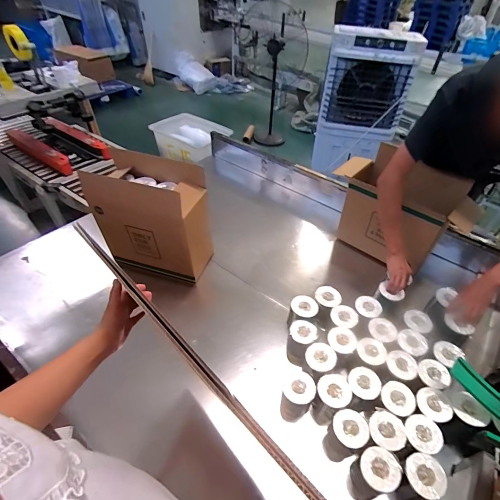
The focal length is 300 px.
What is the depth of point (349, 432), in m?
0.80
